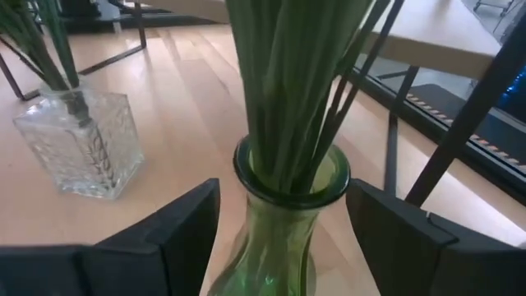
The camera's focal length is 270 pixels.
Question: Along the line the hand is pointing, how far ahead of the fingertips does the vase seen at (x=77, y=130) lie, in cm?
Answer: 6.7cm

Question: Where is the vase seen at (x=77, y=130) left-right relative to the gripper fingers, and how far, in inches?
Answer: 5.1in to the left

